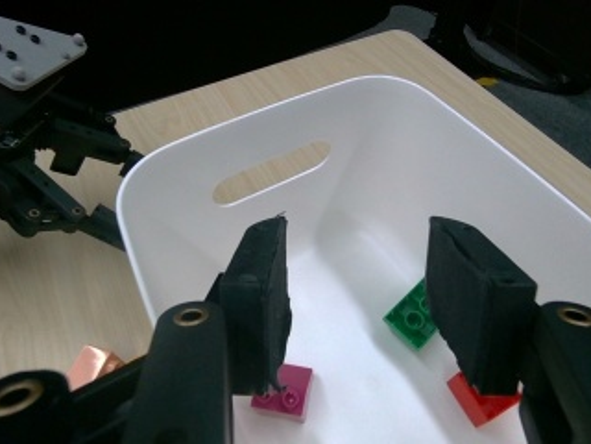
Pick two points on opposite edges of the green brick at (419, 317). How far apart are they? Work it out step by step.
True size ≈ 3.1 cm
Edge pixels: (402, 300), (434, 332)
Size in pixels = √((434 - 402)² + (332 - 300)²) = 45 px
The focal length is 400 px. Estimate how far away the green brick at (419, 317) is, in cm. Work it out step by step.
Distance = focal length × true size / size in pixels = 400 × 3.1 / 45 = 27.6 cm
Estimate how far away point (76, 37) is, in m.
0.231
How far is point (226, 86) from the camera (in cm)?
47.4
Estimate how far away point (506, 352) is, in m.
0.074
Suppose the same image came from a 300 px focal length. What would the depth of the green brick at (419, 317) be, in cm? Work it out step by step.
Distance = focal length × true size / size in pixels = 300 × 3.1 / 45 = 20.7 cm
